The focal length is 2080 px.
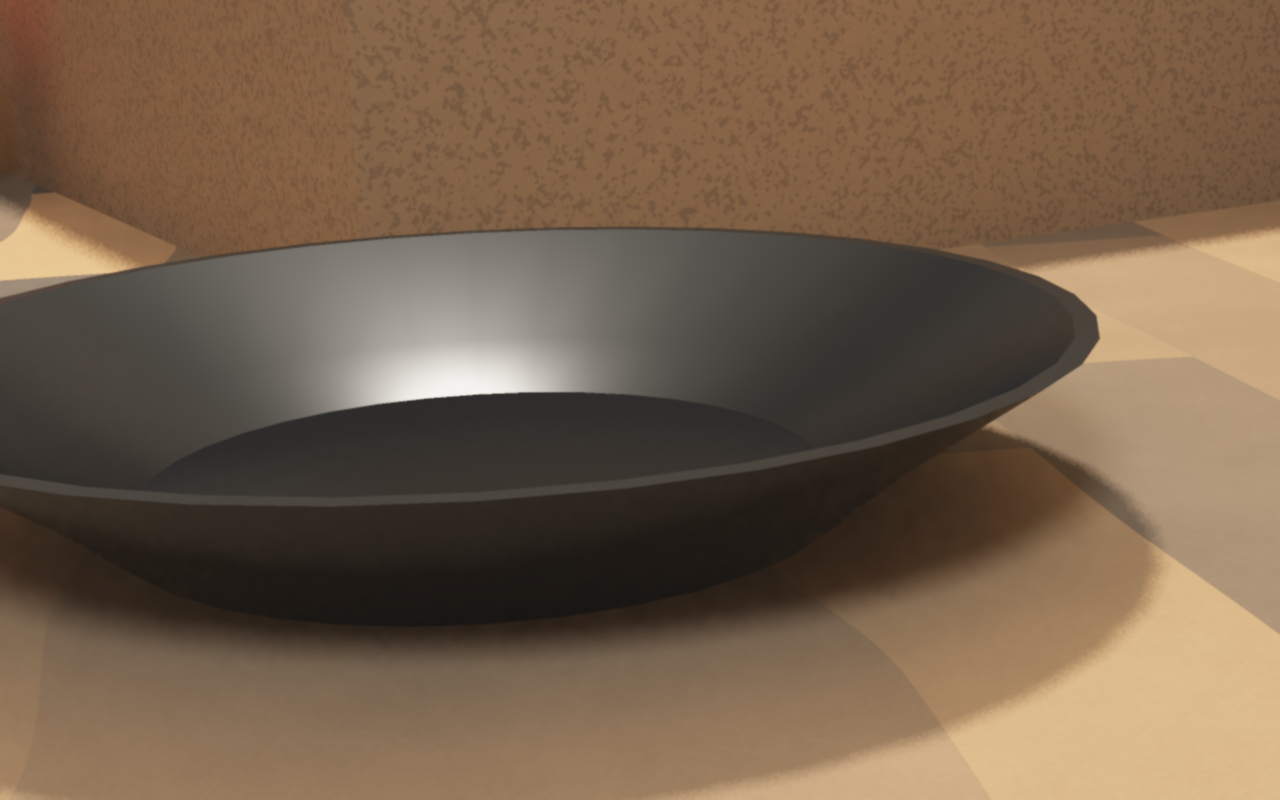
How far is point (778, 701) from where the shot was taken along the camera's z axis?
20.9cm

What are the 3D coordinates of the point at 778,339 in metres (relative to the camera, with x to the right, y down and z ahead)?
(0.021, -0.009, 0.319)

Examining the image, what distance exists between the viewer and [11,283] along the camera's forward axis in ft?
1.508

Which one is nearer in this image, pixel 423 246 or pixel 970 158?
pixel 423 246

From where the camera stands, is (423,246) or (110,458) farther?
(423,246)

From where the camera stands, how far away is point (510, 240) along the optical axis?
350mm

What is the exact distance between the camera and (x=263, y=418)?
12.26 inches

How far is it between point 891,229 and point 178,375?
0.186 m

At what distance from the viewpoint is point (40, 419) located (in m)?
0.285

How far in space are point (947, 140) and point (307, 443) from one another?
0.200 metres

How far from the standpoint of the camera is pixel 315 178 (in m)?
0.407

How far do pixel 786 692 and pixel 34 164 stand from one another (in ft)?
1.526

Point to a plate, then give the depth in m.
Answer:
[503, 410], 0.314 m

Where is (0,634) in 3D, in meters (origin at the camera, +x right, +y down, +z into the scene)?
(-0.073, 0.027, 0.238)

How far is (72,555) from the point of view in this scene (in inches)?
10.45

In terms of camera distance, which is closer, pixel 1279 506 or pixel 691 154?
pixel 1279 506

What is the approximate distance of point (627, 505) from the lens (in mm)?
205

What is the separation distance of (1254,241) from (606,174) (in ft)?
0.474
